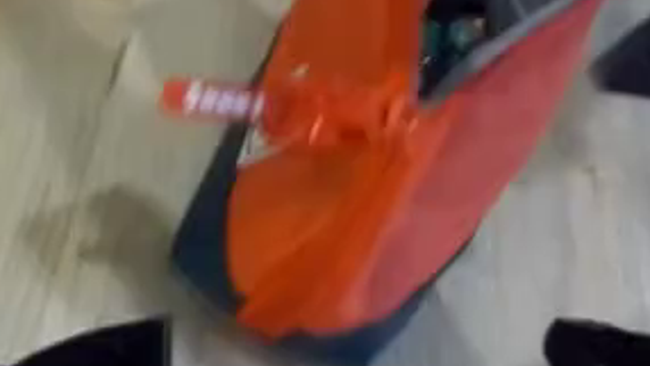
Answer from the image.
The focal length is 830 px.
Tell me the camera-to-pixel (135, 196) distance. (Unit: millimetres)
285 mm
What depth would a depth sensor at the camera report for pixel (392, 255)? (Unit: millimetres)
235 mm
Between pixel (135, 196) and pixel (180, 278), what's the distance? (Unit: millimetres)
35 mm
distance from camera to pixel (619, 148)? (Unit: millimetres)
407 mm
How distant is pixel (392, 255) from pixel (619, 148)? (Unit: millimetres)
208 mm
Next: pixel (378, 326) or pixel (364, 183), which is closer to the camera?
Pixel (364, 183)
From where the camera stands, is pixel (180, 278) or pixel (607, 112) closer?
Pixel (180, 278)
